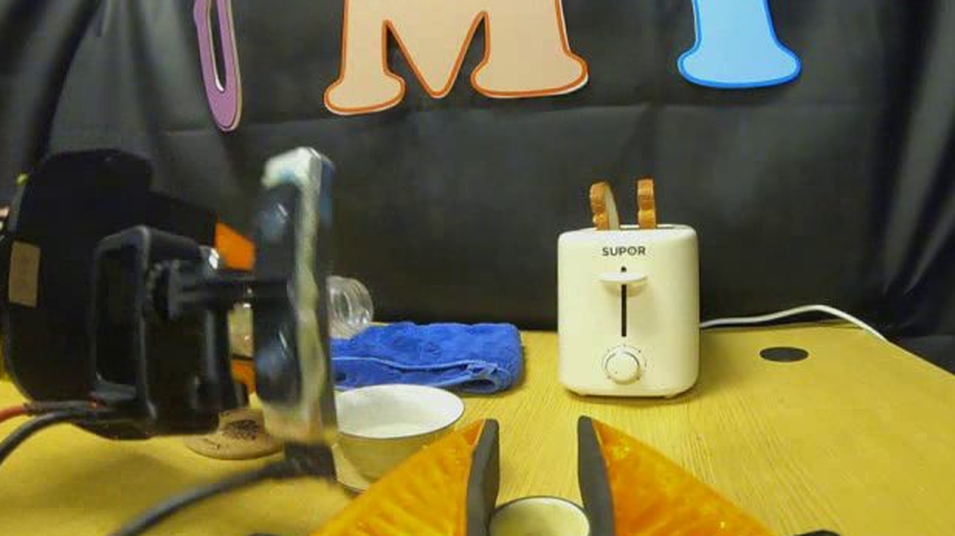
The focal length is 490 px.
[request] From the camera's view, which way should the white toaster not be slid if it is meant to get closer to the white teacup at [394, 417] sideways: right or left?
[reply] Right.
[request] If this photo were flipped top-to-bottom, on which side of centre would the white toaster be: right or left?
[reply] Right.
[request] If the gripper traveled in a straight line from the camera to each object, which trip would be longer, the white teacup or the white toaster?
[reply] The white toaster.
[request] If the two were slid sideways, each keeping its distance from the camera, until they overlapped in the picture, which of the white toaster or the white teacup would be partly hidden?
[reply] The white toaster.
